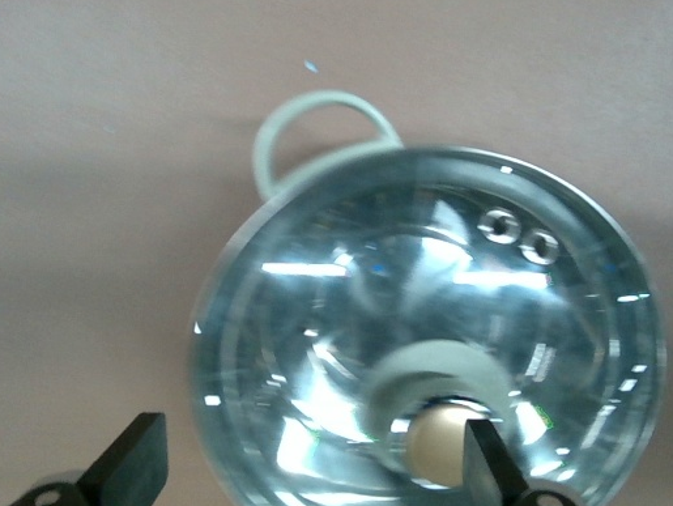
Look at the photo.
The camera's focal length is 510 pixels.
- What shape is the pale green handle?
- A rounded loop
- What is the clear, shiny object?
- It is a glass lid sitting on a pot.
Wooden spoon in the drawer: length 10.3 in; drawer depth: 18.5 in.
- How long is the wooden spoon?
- The wooden spoon is 10.3 in long.
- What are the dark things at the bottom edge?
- The gripper's fingers
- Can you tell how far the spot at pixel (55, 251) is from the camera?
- Roughly 38.2 centimeters
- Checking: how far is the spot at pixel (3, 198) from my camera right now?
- Roughly 37.4 centimeters
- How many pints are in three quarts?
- There are six pints in three quarts.
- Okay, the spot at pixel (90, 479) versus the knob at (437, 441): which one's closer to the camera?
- The spot at pixel (90, 479)
